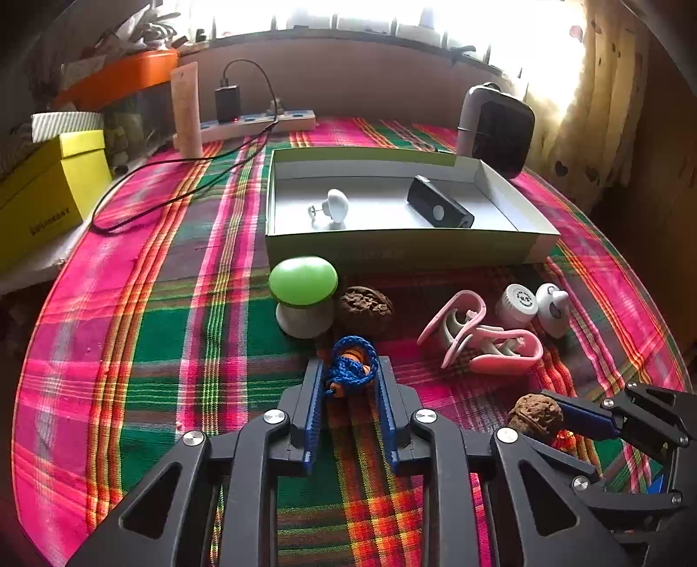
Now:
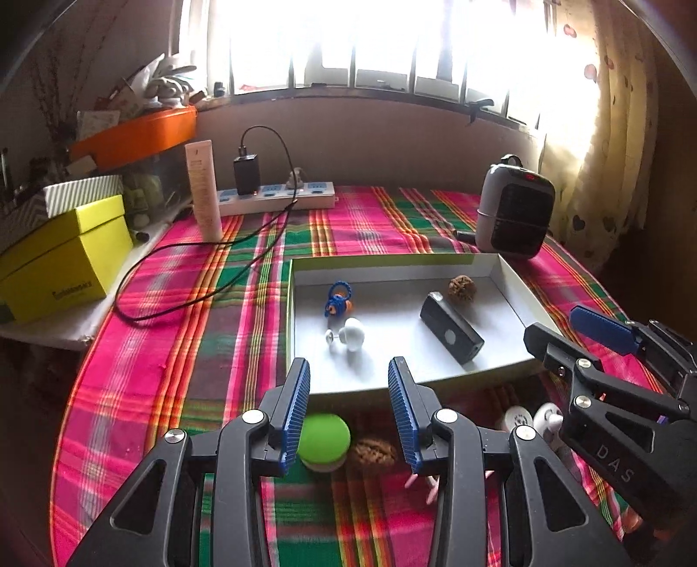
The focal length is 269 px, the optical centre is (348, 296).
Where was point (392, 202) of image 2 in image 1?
[373, 129]
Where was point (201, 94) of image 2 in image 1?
[184, 39]
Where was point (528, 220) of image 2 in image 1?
[509, 138]
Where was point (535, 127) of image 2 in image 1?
[517, 77]
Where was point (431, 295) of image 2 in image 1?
[418, 177]
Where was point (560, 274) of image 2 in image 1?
[543, 196]
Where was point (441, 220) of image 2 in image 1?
[422, 143]
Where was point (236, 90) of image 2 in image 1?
[218, 36]
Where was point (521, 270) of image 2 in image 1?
hidden
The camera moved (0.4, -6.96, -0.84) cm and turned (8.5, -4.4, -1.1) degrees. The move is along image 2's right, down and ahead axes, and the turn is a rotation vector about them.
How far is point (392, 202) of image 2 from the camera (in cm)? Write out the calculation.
Same point in image 1: (373, 129)
Lens distortion: too large to triangulate
Estimated depth ≈ 47.6 cm
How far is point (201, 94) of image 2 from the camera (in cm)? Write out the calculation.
Same point in image 1: (184, 39)
Lens distortion: too large to triangulate
Estimated depth ≈ 38.8 cm
